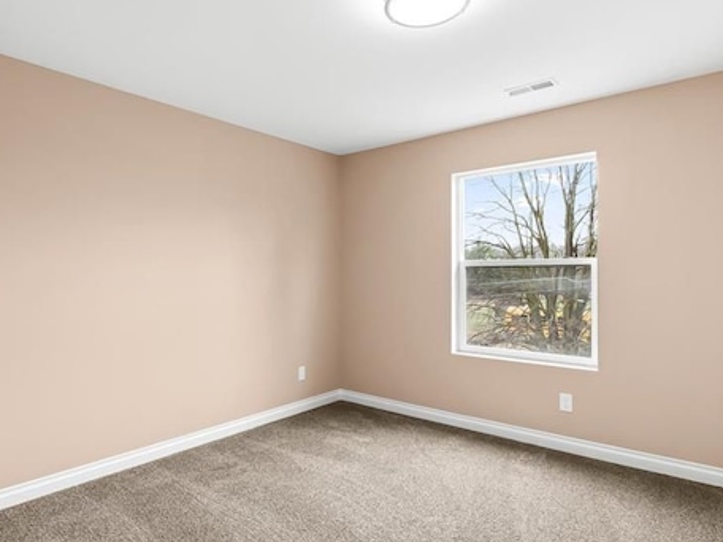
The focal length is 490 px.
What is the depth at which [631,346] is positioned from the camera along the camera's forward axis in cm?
335

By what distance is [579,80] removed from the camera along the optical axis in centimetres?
314

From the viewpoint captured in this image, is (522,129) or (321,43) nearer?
(321,43)

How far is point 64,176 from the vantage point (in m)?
2.70

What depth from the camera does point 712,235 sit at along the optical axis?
10.2 ft

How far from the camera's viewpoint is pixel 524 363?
3.79 m

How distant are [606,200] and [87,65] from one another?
11.0ft

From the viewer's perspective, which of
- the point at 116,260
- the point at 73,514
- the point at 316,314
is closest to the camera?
the point at 73,514

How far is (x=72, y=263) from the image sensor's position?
2730mm

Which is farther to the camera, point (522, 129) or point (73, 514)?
point (522, 129)

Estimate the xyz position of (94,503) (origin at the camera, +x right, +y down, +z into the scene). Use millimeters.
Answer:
(-1455, 1264, 2492)

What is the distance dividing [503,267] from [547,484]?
164 centimetres

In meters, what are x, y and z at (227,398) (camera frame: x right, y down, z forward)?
(-1.05, 0.99, 3.67)

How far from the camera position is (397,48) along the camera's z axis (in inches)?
103

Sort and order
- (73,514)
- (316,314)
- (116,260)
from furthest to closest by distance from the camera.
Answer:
(316,314) > (116,260) > (73,514)

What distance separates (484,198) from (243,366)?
93.9 inches

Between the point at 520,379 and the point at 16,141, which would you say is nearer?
the point at 16,141

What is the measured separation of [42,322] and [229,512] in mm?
1487

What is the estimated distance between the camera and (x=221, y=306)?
3641 mm

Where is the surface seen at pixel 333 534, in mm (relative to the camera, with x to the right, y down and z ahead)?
(-140, 1269, 2324)

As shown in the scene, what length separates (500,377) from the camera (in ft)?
12.7

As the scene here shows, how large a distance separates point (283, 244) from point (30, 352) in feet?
7.01

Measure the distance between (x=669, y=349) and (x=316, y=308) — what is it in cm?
267
